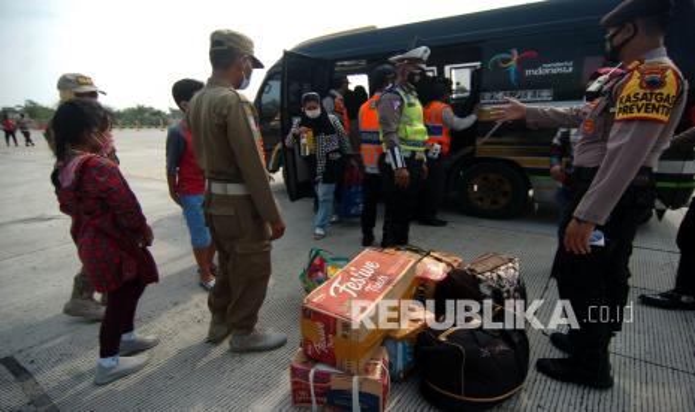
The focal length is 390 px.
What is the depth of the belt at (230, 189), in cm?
211.7
